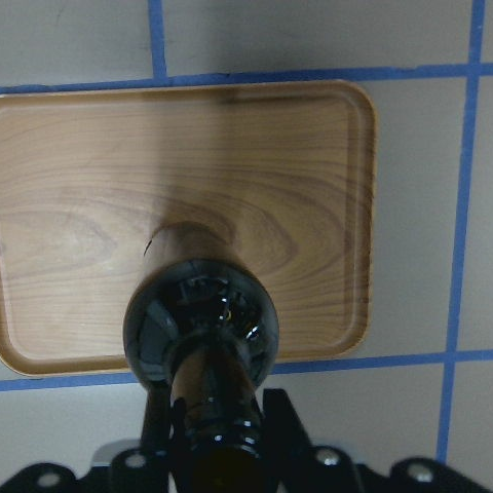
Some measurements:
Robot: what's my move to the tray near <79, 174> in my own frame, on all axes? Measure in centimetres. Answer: left 8.9 cm, up 9.2 cm and forward 21.6 cm
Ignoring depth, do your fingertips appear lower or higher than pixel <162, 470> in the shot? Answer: higher
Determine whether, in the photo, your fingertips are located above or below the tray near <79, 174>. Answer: below
